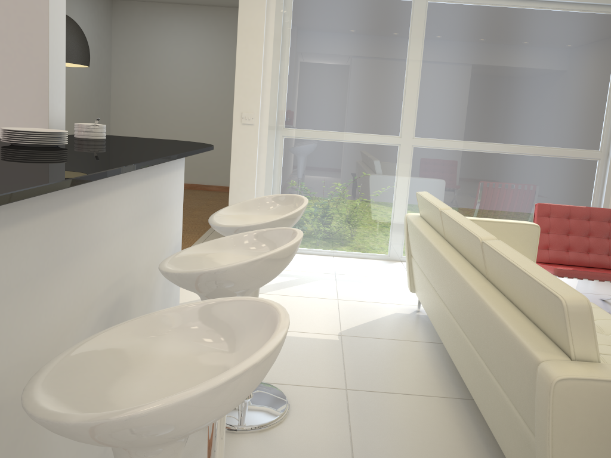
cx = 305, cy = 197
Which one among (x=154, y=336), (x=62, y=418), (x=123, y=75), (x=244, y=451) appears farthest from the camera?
(x=123, y=75)

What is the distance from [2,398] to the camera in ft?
3.56

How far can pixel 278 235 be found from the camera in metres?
1.80

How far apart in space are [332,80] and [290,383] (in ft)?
10.7

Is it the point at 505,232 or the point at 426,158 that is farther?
the point at 426,158

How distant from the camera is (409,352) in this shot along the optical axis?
3.25 metres

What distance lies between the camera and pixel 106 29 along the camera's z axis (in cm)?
892

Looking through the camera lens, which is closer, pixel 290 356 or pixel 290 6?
pixel 290 356

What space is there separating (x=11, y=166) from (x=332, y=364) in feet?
7.32

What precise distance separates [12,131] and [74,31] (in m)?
3.16

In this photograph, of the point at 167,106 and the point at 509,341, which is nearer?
the point at 509,341

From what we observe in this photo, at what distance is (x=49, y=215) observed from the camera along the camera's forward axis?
1225 mm

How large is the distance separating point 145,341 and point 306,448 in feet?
4.65

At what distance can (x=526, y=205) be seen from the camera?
17.5 feet

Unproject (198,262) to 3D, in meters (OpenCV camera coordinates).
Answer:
(-0.34, 0.21, 1.69)

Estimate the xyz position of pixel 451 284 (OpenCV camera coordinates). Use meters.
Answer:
(0.71, 0.42, 2.56)

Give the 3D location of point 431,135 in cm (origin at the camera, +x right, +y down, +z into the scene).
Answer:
(125, -62, 526)

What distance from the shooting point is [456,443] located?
233 centimetres

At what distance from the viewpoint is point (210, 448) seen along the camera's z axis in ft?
5.67

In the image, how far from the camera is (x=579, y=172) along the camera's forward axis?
5.27 metres

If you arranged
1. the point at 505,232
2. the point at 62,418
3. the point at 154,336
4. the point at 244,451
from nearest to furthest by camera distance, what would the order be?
the point at 62,418
the point at 154,336
the point at 244,451
the point at 505,232

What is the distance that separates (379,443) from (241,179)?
3317 mm

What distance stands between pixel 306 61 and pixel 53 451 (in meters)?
4.39
